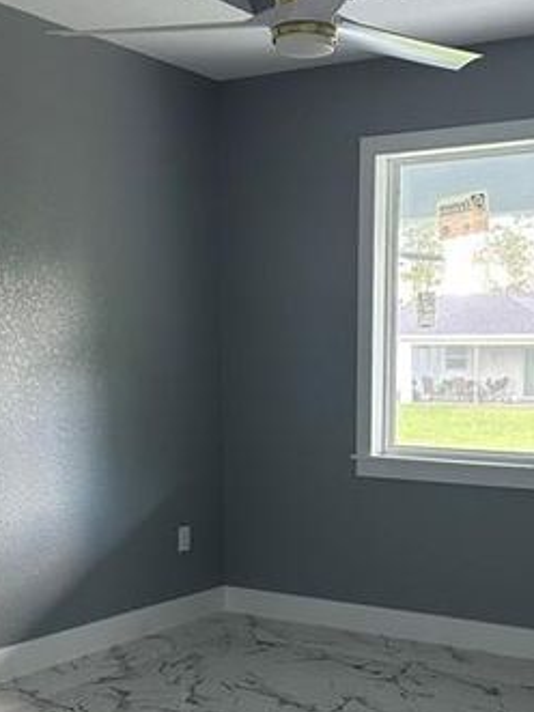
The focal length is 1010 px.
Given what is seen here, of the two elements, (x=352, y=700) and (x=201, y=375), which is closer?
(x=352, y=700)

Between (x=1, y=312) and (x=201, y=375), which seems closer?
(x=1, y=312)

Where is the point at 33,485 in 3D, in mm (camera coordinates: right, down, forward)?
(-952, 538, 4197)

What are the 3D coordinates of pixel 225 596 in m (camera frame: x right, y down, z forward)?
(-0.22, 1.25, 5.15)

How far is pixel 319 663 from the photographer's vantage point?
4217mm

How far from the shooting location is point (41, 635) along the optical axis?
13.8 feet

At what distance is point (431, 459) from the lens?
4.55 m

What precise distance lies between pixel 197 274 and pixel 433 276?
118 cm

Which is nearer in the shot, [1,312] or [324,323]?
[1,312]

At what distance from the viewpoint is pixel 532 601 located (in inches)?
166

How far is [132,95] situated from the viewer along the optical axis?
15.4 feet

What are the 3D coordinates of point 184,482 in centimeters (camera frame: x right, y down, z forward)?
(-40, 63, 496)

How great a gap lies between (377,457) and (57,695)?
1.78 meters

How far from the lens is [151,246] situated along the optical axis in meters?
4.81

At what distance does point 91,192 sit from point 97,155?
16 centimetres

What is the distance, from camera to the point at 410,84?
4594mm

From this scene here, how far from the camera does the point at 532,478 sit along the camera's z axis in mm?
4235

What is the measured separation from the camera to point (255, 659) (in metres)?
4.29

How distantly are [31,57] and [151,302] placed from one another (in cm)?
113

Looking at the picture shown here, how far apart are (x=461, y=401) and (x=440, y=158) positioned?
3.54 ft

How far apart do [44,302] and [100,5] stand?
3.69ft
